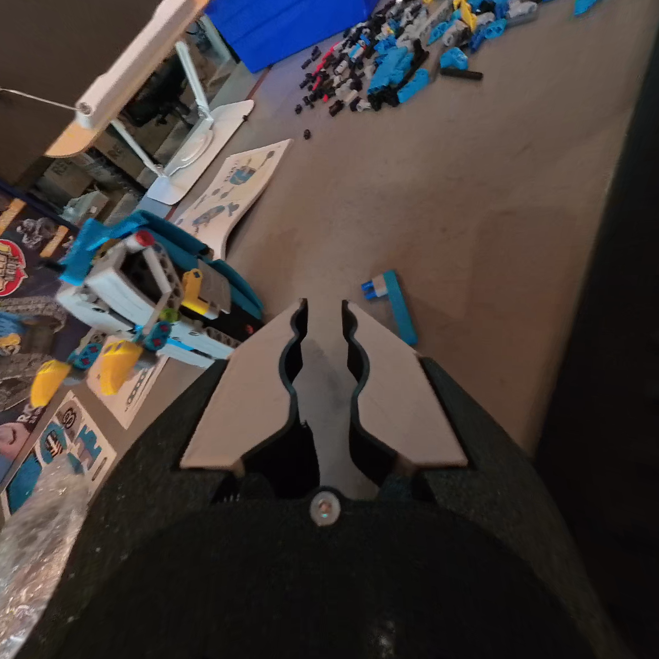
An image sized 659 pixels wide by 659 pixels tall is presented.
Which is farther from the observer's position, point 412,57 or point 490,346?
point 412,57

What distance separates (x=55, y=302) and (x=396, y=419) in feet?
1.50

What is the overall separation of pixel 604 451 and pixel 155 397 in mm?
307

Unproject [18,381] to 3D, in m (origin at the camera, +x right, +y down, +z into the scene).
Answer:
(-0.371, 0.062, 0.329)

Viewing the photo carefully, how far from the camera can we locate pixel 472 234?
6.89 inches

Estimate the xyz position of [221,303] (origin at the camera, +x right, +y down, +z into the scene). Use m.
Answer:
(-0.069, -0.017, 0.176)

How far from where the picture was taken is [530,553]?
4.9 cm

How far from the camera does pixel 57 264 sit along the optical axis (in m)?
0.13

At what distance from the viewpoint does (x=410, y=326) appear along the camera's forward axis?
0.16m

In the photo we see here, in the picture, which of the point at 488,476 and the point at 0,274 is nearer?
the point at 488,476

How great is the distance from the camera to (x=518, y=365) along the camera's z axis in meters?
0.14

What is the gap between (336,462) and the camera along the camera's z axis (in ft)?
0.51

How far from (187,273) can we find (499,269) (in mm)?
181

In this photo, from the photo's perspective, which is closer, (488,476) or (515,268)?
(488,476)

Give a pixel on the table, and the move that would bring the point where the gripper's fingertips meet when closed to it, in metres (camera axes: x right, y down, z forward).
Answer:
(463, 214), offset (0.090, -0.063, 0.032)

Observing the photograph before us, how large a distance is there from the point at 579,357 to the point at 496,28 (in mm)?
297

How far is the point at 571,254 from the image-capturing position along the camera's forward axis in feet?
0.47

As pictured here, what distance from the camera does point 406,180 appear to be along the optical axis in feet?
0.73
